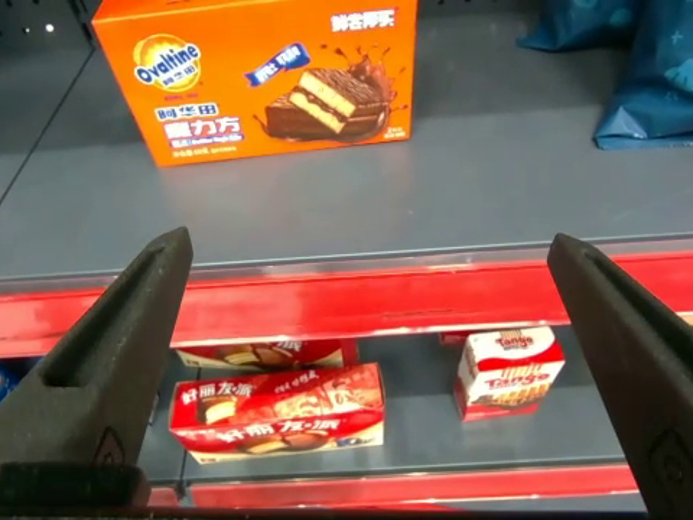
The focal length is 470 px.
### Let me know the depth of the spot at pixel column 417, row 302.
Approx. 27.0 centimeters.

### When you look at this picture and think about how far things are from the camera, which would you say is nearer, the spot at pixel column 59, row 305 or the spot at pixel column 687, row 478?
The spot at pixel column 687, row 478.

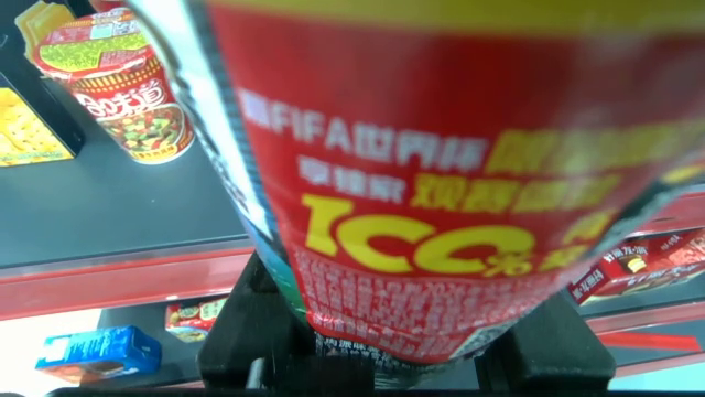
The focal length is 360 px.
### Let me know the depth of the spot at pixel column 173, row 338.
Approx. 62.5 centimeters.

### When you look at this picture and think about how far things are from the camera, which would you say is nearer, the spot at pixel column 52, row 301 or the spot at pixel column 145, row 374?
The spot at pixel column 52, row 301.

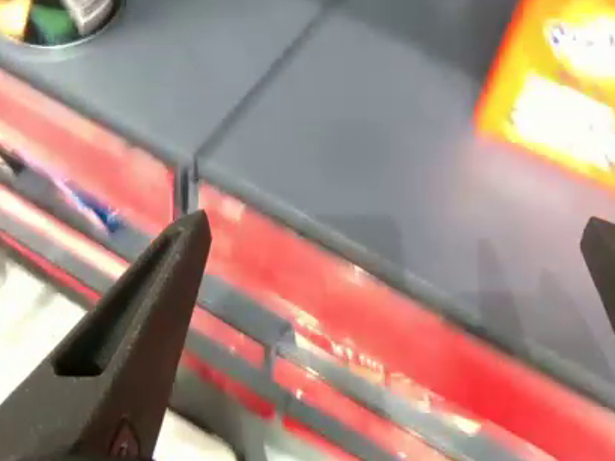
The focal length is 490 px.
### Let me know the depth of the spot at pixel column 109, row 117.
Approx. 26.4 centimeters.

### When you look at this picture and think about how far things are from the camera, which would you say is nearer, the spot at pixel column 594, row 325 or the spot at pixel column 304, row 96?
The spot at pixel column 594, row 325.

